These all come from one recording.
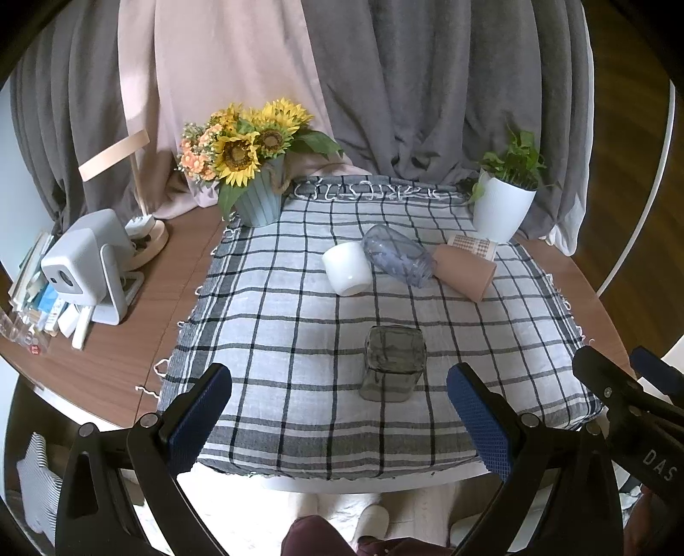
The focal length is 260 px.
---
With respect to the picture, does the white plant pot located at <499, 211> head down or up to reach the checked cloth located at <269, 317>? down
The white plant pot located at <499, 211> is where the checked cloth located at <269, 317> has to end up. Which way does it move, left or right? right
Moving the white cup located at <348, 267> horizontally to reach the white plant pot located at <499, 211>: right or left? right
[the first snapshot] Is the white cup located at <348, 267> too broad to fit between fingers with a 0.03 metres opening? yes
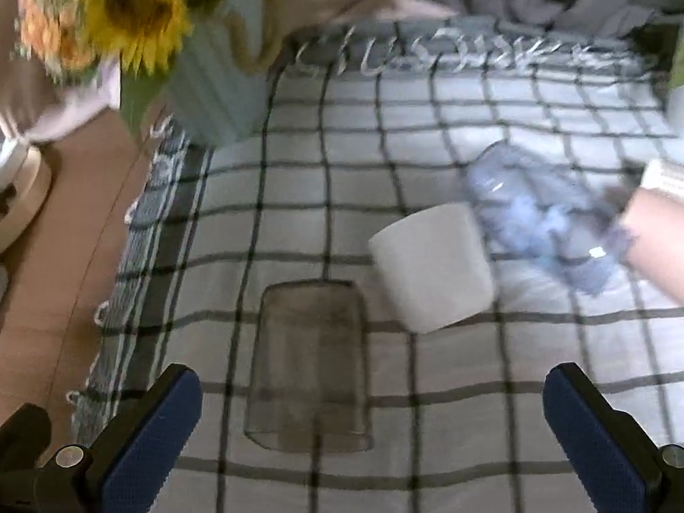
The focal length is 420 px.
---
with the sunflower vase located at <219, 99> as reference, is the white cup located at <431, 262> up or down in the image down
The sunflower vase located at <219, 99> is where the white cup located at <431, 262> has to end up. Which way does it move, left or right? left
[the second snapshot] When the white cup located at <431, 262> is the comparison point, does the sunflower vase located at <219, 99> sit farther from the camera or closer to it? farther
